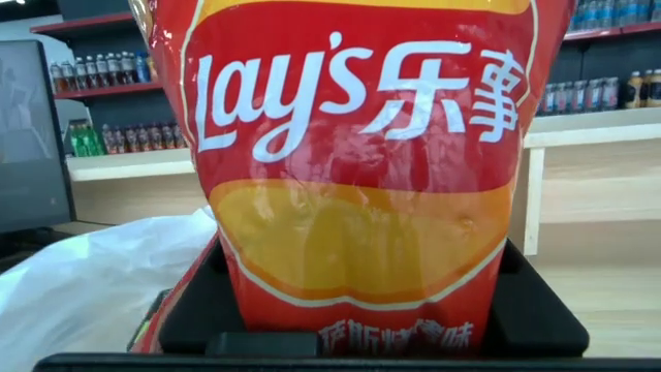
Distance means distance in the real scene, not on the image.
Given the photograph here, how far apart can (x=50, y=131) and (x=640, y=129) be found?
808mm

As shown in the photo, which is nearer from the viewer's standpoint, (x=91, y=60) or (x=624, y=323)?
(x=624, y=323)

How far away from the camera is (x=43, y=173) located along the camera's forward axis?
0.506 metres

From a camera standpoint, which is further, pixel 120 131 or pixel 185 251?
pixel 120 131

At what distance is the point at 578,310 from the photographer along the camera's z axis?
14.10 inches

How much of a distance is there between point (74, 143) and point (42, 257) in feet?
6.106

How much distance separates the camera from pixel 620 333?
0.324m

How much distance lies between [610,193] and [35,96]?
2.834ft

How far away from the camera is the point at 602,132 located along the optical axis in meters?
0.412

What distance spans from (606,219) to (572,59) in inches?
59.15

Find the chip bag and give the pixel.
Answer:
[360, 177]

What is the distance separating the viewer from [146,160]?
53.2 centimetres

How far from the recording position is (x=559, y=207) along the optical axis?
0.514m

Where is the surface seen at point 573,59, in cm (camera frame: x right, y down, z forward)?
(118.2, -62.4, 161.9)

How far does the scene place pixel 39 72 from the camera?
491 millimetres

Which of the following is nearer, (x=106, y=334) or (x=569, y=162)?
(x=106, y=334)

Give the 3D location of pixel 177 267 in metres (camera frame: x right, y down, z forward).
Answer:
(-0.199, 0.104, 0.438)

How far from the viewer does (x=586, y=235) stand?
0.489 metres
